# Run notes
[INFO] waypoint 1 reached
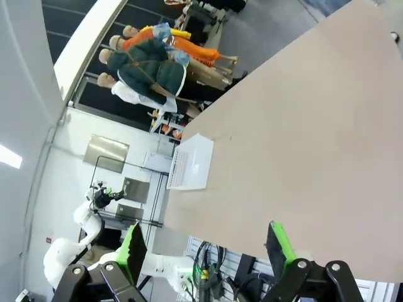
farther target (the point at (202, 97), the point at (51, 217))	The point at (51, 217).
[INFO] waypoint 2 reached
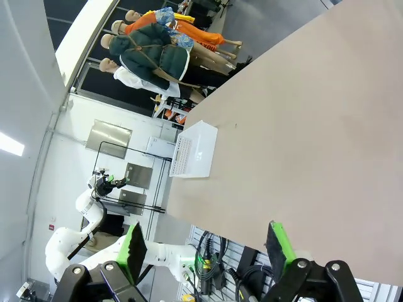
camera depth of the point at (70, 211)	12 feet.
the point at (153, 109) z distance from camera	15 feet.
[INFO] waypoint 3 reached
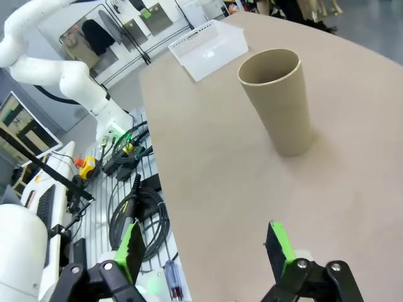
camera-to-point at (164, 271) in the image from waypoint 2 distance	11 feet.
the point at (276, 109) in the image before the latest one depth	2 feet.
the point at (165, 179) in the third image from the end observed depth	15 feet.
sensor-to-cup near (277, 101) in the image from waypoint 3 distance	1 foot.
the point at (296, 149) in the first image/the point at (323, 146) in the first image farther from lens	The point at (296, 149) in the first image.
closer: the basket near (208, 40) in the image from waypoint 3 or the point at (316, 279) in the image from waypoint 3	The point at (316, 279) in the image from waypoint 3.
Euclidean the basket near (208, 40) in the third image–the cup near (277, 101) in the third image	2 feet.
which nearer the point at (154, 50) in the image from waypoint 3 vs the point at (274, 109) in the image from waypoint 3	The point at (274, 109) in the image from waypoint 3.
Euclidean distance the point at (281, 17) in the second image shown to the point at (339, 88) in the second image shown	8 feet.
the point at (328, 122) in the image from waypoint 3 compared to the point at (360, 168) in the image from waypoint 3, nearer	The point at (360, 168) in the image from waypoint 3.
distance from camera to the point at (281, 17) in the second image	7 feet.
